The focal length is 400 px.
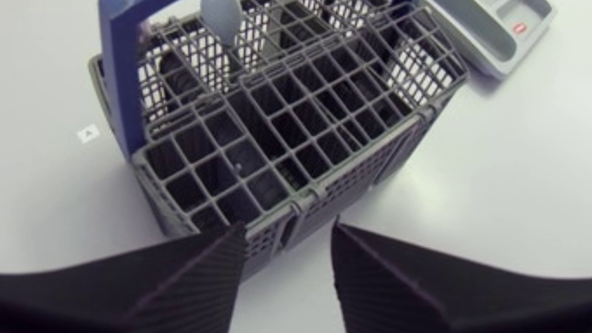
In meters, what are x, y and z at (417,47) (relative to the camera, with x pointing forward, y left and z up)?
(0.259, -0.085, 0.082)

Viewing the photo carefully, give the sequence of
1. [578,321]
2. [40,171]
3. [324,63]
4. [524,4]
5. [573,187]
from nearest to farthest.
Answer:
[578,321] < [324,63] < [40,171] < [573,187] < [524,4]

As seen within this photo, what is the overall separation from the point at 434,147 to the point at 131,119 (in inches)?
11.60

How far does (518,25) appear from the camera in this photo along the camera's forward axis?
508mm

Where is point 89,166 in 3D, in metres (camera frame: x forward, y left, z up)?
(0.309, 0.178, -0.003)

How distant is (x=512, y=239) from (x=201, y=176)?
299 millimetres

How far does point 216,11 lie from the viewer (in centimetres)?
20.3

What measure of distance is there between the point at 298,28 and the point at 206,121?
101mm

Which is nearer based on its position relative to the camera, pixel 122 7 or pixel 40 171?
pixel 122 7

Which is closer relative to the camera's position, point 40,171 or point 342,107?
point 342,107

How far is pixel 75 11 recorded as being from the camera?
39.6cm

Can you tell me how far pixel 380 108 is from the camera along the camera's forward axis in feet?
0.77

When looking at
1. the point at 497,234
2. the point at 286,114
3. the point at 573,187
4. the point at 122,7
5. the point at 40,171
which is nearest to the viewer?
the point at 122,7

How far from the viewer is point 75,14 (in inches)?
15.50

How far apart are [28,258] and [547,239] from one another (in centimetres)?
47.5

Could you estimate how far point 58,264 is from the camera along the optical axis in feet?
0.87

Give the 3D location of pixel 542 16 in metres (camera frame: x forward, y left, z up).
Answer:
(0.532, -0.416, 0.239)

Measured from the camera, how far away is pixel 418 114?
231 mm

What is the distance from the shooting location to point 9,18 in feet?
1.24

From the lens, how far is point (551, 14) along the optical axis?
0.50m

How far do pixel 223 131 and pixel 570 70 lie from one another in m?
0.55

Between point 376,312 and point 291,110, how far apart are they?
0.16 meters
